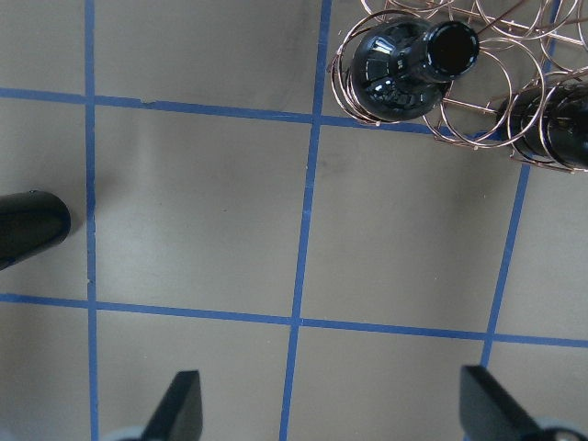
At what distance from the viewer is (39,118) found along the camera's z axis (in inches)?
18.10

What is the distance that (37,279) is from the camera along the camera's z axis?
0.50 metres

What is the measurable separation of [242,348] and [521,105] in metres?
0.40

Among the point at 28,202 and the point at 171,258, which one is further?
the point at 171,258

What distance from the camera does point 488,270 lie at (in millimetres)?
499

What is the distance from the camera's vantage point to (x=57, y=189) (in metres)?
0.48

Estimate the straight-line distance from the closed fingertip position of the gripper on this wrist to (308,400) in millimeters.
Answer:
415

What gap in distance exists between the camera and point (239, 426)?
1.795 feet

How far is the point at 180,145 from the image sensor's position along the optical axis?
46.6cm

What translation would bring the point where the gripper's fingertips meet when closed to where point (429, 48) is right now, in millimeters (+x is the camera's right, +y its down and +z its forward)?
(52, -142, 46)

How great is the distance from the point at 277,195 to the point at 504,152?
256 millimetres

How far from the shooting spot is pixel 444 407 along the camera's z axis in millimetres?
540

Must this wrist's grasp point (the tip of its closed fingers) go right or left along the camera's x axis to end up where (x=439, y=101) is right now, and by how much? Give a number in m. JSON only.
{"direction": "right", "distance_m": 0.088}

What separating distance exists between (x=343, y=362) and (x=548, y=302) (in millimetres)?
258

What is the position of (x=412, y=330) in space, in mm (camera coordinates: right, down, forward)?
(137, 137, 516)

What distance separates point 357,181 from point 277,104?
0.12m

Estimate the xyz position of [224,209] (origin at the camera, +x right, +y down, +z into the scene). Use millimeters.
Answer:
(-85, -9, 482)

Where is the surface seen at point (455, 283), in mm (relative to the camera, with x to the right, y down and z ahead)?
(184, 78, 502)

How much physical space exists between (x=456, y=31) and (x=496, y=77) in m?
0.29

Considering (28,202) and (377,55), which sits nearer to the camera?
(377,55)

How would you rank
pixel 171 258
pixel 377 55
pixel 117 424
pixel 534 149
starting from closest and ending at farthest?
1. pixel 377 55
2. pixel 534 149
3. pixel 171 258
4. pixel 117 424

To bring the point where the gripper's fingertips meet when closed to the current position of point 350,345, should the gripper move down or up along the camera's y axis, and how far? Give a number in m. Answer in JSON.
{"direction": "down", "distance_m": 0.097}

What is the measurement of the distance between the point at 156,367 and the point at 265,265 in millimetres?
193

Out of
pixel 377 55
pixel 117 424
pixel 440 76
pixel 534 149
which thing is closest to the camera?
pixel 440 76

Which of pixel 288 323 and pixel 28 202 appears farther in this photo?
pixel 288 323

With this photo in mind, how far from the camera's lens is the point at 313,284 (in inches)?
19.79

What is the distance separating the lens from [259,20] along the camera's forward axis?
1.435 feet
